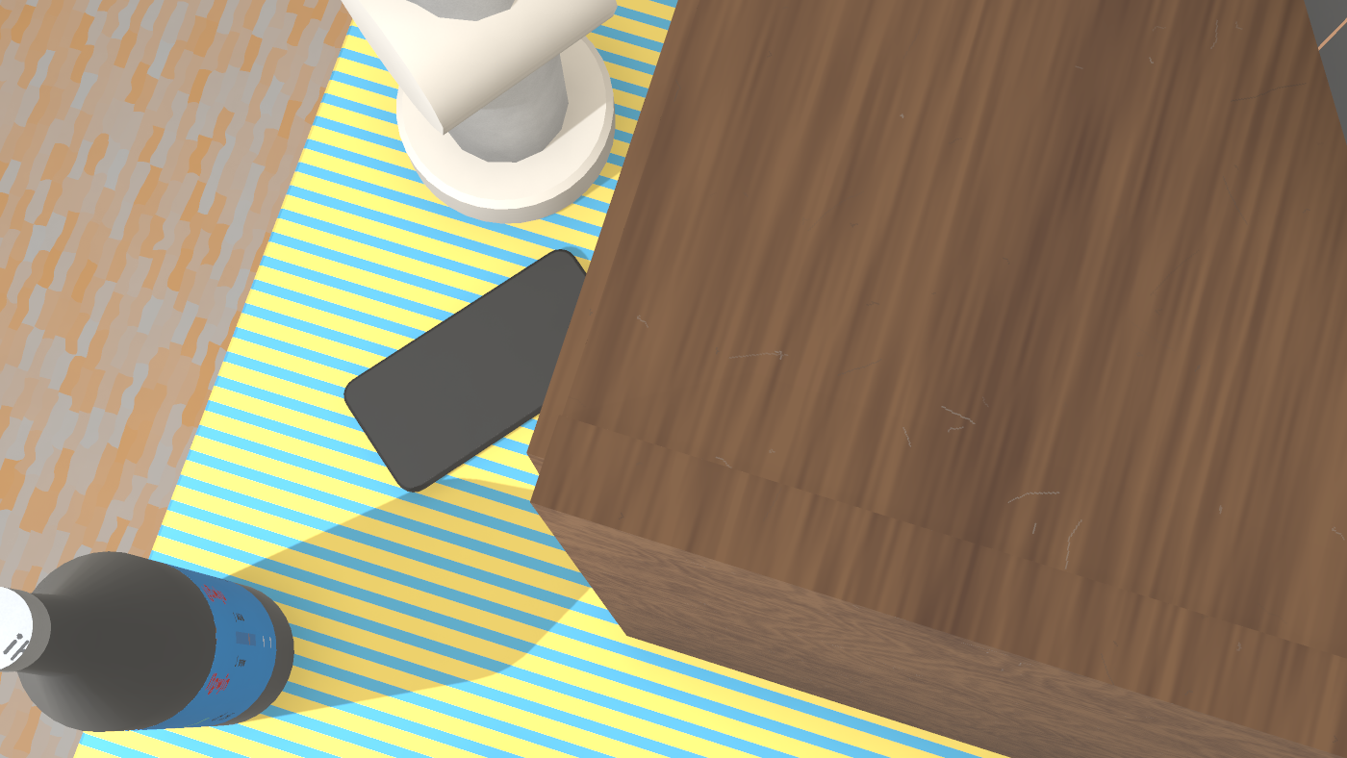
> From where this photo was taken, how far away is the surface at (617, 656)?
865 mm from the camera.
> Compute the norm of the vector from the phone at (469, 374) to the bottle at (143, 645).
It's about 277 mm.
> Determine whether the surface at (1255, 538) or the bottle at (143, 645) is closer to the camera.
I'd say the surface at (1255, 538).
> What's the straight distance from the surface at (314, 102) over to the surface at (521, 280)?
It's about 769 mm.
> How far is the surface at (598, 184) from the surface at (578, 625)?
It comes to 250 mm.
